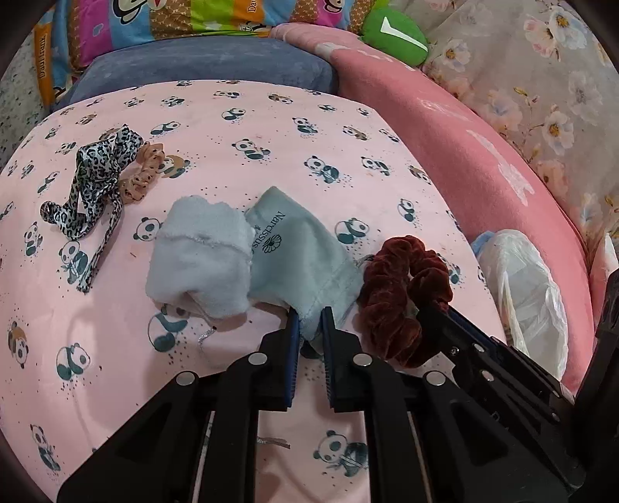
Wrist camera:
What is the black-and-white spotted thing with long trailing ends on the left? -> A hair tie with a bow
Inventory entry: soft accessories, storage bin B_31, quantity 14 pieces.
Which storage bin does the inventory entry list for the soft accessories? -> The soft accessories are listed in storage bin B_31.
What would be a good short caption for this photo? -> Gripper reaching over soft fabric items
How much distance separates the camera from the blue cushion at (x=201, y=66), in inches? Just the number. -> 14.1
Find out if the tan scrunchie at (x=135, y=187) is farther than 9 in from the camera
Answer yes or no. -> no
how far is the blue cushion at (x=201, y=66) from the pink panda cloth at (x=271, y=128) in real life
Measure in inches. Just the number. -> 13.7
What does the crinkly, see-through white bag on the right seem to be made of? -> Thin plastic
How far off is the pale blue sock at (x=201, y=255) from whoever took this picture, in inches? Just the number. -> 3.8
